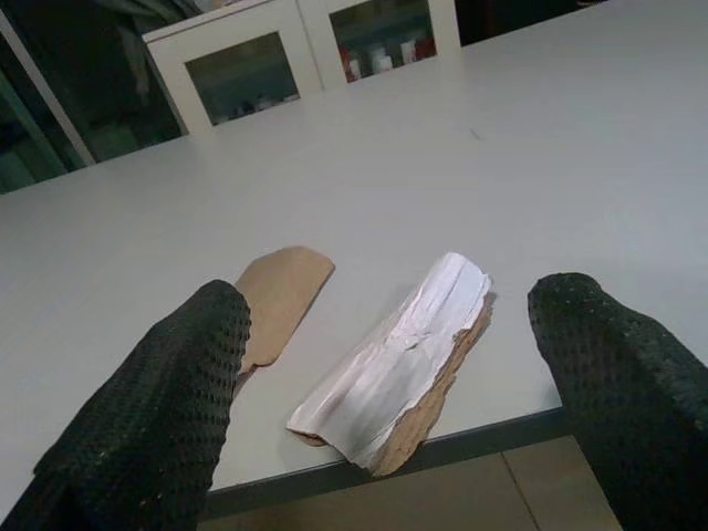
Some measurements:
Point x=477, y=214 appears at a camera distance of 26 centimeters.
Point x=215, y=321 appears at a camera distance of 8 centimeters.
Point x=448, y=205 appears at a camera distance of 28 centimeters.
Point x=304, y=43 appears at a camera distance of 100 centimeters.
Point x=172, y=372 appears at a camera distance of 7 centimeters.
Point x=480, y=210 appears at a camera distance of 27 centimeters.
